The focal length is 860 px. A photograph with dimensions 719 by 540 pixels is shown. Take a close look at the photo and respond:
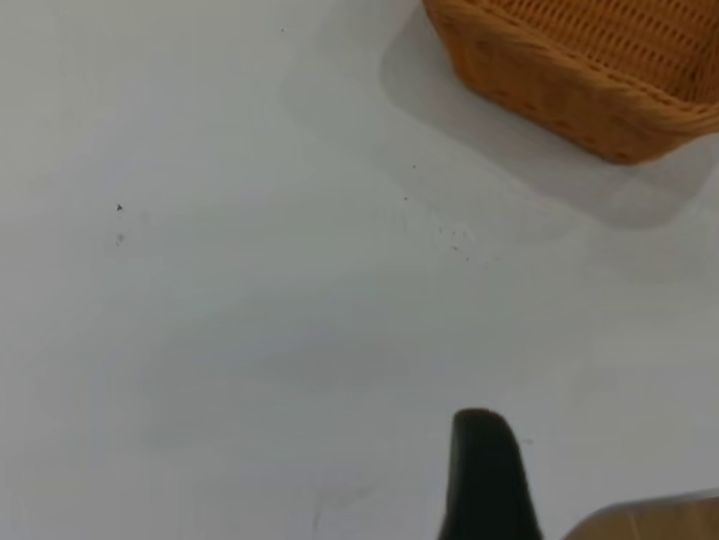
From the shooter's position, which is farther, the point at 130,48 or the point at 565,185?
the point at 130,48

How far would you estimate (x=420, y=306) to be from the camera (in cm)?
47.3

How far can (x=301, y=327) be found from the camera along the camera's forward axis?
1.534 feet

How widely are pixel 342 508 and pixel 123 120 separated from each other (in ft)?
0.897

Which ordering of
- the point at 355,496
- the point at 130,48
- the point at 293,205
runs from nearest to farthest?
the point at 355,496 → the point at 293,205 → the point at 130,48

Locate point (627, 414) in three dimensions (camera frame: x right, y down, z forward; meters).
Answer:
(0.136, 0.074, 0.444)

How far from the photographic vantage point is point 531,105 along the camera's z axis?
0.511 m

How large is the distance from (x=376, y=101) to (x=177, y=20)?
147mm

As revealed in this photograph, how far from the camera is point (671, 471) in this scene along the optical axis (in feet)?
1.413

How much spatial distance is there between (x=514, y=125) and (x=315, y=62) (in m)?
0.132

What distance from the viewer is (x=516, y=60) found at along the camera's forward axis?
0.468 meters

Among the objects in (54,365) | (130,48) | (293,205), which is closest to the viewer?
(54,365)

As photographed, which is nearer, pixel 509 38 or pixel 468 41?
pixel 509 38

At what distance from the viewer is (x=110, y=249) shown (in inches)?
19.35

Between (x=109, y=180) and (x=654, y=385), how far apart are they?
327 mm

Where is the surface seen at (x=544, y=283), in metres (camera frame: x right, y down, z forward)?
(0.102, 0.007, 0.479)

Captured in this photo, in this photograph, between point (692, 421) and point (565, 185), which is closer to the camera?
point (692, 421)

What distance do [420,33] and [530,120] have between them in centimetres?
9.7

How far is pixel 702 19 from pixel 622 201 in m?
0.140

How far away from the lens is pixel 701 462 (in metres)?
0.433

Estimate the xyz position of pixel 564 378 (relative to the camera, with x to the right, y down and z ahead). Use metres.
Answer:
(0.106, 0.056, 0.453)

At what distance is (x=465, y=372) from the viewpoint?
454 mm

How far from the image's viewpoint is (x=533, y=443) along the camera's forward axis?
17.20 inches
